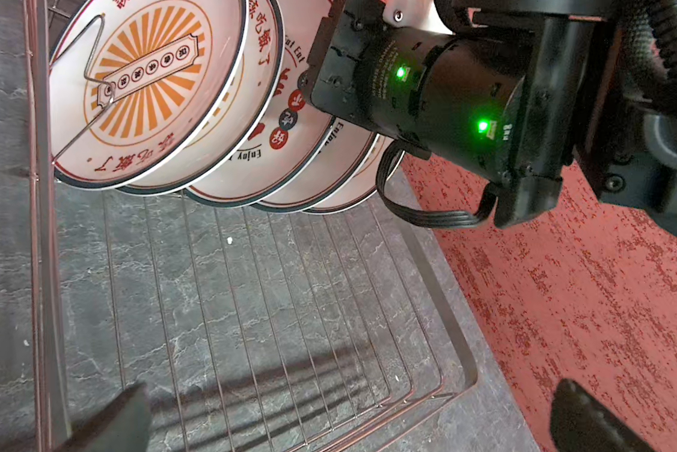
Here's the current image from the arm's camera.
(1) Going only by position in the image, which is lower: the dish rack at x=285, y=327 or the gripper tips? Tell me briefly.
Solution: The gripper tips are lower in the image.
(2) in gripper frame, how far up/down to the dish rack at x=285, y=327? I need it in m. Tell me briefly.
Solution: Move 0.200m down.
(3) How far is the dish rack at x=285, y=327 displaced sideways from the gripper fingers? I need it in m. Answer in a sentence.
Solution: Measured left/right from the fingertips, the dish rack at x=285, y=327 sits 0.060m to the left.
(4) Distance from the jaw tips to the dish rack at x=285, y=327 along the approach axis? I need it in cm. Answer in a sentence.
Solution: Along the tool axis, the dish rack at x=285, y=327 sits beyond the tool tip by 21.1cm.
